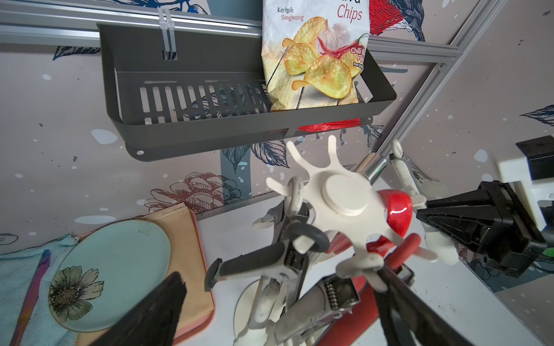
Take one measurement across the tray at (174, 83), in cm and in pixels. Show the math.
Physical size ≈ 14.0 cm
Opposite edges: (242, 144), (248, 37)
Size in the image = √((248 − 242)² + (144 − 37)²) = 107 px
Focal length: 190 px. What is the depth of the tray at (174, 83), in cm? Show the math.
Depth = focal length × physical size ÷ size in the image = 190 × 14.0 ÷ 107 = 24.9 cm
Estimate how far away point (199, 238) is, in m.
0.47
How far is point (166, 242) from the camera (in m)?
0.44
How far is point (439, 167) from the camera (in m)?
0.66
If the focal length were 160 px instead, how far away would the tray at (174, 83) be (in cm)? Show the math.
Depth = focal length × physical size ÷ size in the image = 160 × 14.0 ÷ 107 = 20.9 cm
